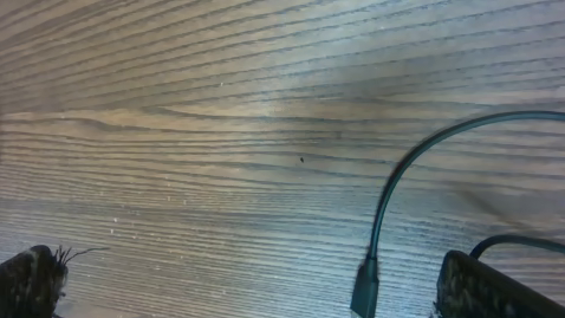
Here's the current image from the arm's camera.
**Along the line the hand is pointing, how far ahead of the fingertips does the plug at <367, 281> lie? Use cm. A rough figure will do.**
10

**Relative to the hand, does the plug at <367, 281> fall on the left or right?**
right

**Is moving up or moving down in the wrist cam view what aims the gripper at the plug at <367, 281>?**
down

